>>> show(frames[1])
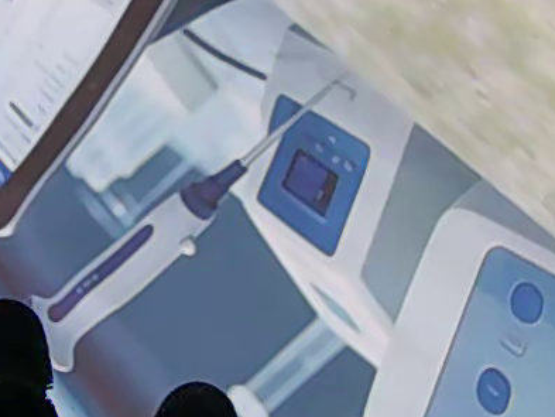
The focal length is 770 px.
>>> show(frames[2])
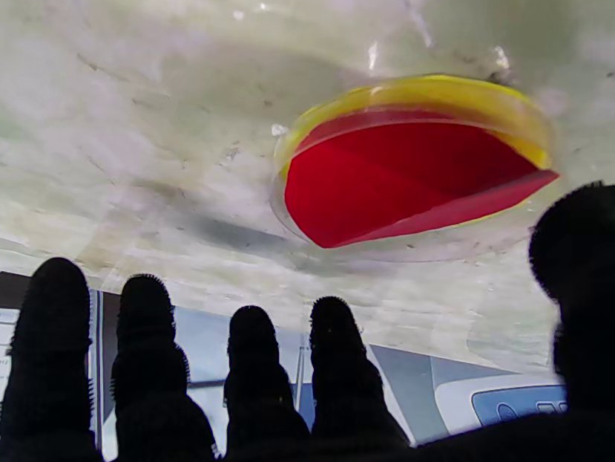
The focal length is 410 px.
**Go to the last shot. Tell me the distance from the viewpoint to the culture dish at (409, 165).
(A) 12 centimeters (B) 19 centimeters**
(A)

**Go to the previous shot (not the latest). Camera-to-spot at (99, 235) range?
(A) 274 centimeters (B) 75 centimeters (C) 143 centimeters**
(B)

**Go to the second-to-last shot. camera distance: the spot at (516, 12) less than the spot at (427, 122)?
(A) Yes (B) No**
(A)

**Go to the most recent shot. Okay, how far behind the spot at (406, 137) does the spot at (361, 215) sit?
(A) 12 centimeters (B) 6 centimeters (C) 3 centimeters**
(C)

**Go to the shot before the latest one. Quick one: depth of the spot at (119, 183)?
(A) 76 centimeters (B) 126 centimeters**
(A)

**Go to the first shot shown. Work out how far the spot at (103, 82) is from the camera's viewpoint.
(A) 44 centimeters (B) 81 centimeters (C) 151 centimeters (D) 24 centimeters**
(B)

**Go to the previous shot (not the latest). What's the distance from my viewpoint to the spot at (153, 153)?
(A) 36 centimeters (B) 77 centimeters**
(B)

